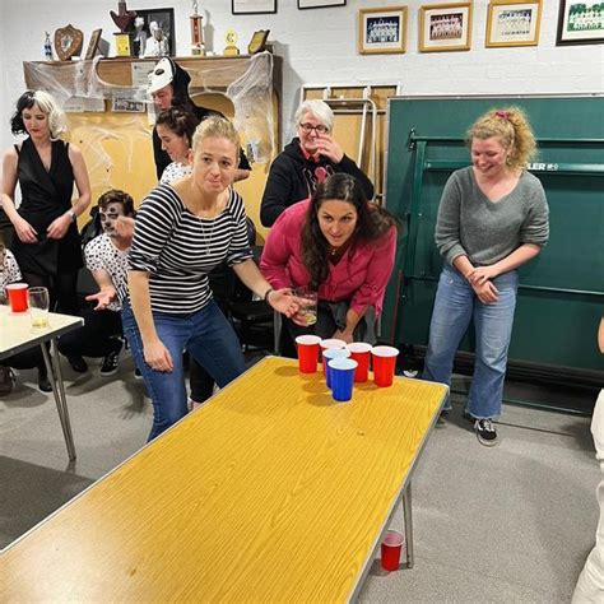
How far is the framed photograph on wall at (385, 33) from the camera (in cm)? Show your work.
Edges: (358, 30), (406, 30)
Real span ≈ 28.7 cm
Span in pixels = 406 − 358 = 48 px
Focal length ≈ 570 px
Depth = focal length × real span ÷ span in pixels = 570 × 28.7 ÷ 48 = 340.8 cm
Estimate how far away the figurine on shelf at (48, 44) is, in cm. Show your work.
Edges: (46, 31), (49, 60)
Real span ≈ 21.9 cm
Span in pixels = √((49 − 46)² + (60 − 31)²) = 29 px
Depth = focal length × real span ÷ span in pixels = 570 × 21.9 ÷ 29 = 430.4 cm
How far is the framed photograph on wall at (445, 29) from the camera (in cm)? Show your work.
Edges: (418, 26), (471, 26)
Real span ≈ 30.2 cm
Span in pixels = 471 − 418 = 53 px
Depth = focal length × real span ÷ span in pixels = 570 × 30.2 ÷ 53 = 324.8 cm
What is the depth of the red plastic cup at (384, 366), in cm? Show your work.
Edges: (384, 345), (384, 387)
Real span ≈ 12.0 cm
Span in pixels = 387 − 345 = 42 px
Depth = focal length × real span ÷ span in pixels = 570 × 12.0 ÷ 42 = 162.9 cm
